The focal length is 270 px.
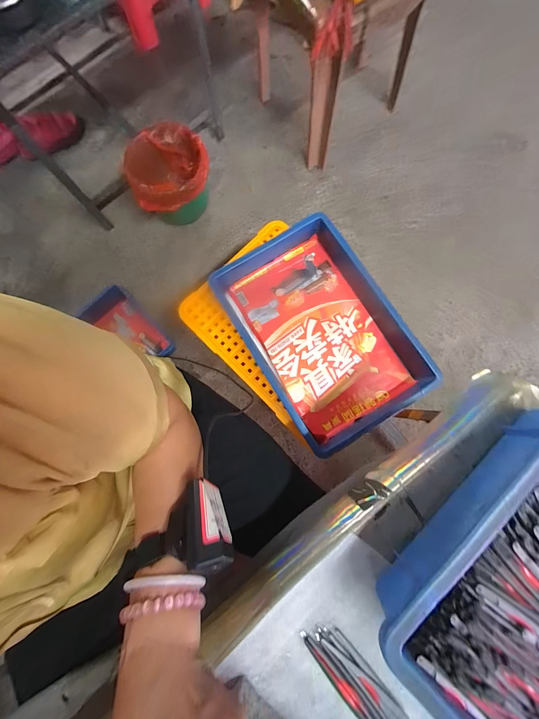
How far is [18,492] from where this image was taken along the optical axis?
15.3 centimetres

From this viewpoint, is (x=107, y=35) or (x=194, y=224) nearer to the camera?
(x=194, y=224)

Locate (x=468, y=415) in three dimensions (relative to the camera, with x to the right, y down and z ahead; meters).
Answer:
(0.232, 0.065, 0.317)

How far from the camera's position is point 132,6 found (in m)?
1.011

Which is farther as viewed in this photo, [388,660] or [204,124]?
[204,124]

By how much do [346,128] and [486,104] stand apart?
1.835 ft

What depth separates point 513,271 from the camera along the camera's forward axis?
90.8 cm

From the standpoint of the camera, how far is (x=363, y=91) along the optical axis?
1.001 metres

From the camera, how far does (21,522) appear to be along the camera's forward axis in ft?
0.526

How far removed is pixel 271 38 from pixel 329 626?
5.706ft

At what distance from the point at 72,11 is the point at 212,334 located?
0.596 m

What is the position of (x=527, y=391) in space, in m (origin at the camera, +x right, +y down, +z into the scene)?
(0.299, 0.037, 0.315)

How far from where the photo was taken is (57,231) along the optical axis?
0.978 metres

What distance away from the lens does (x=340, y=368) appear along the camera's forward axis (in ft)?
1.960

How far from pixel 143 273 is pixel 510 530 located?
1.047 meters

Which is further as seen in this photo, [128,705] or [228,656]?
[228,656]

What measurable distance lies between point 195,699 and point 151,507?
0.425 feet

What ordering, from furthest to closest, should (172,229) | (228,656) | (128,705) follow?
(172,229) → (228,656) → (128,705)

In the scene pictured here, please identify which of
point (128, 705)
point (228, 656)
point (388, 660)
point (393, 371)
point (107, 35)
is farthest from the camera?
point (107, 35)

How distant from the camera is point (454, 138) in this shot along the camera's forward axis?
1.000 meters

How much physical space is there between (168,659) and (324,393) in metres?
0.467

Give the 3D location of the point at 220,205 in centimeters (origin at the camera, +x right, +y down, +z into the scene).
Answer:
(-17.5, -55.0, 97.1)

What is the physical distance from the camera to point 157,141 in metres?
0.801
